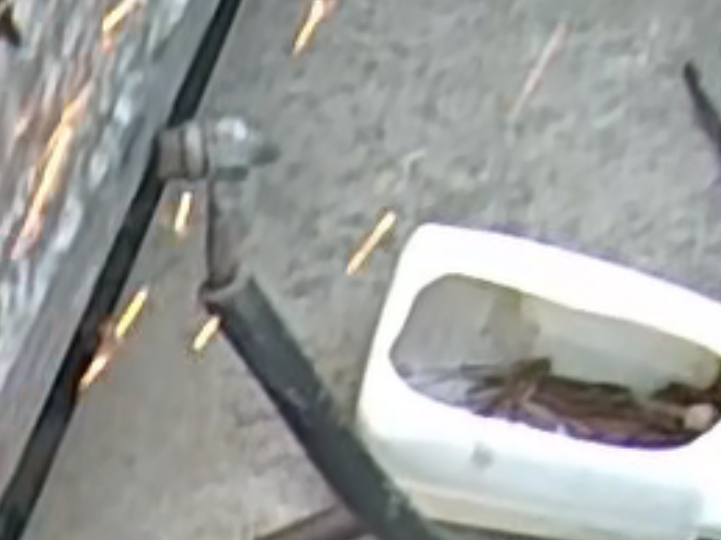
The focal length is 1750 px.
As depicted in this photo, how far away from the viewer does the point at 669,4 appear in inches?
50.98

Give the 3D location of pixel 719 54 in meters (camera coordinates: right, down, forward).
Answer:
(0.259, -0.156, 1.255)

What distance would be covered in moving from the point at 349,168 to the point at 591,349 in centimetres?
23.8

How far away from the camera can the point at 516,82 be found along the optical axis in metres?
1.236

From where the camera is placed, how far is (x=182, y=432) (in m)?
1.030

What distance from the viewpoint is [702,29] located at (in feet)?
4.185

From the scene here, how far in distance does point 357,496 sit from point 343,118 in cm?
53.1

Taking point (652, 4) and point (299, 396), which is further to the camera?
point (652, 4)

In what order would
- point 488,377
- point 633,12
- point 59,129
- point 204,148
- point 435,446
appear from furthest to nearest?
point 633,12, point 488,377, point 435,446, point 204,148, point 59,129

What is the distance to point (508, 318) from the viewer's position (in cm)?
105.7

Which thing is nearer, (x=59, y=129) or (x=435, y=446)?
(x=59, y=129)

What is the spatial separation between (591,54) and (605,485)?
423 millimetres

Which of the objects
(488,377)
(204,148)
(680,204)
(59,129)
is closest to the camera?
(59,129)

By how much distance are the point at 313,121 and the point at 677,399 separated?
0.343m

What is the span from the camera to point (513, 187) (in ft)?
3.825

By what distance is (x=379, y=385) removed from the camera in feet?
3.063

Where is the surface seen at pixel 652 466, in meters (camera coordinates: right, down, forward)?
(0.156, 0.105, 0.931)

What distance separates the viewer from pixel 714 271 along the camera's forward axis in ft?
3.682

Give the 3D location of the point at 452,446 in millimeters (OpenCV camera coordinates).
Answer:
(49, 94, 930)

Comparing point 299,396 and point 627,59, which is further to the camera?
point 627,59

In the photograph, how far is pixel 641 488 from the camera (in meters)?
0.934

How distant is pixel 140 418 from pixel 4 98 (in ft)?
1.877
